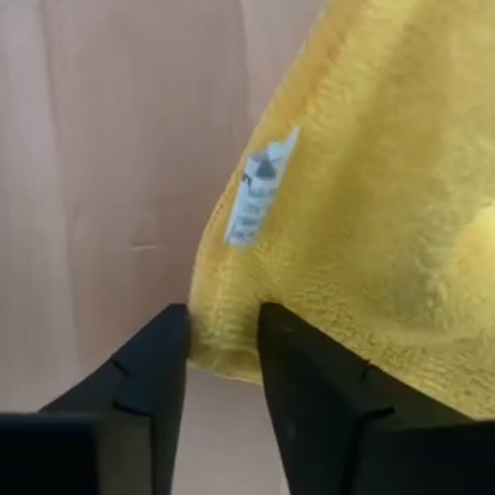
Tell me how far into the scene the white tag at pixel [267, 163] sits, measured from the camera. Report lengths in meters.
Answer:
0.091m
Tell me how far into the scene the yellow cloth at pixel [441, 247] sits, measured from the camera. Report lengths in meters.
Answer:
0.089m
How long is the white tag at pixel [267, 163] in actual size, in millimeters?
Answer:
23mm
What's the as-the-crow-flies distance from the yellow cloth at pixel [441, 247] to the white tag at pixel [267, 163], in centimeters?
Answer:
3.8cm
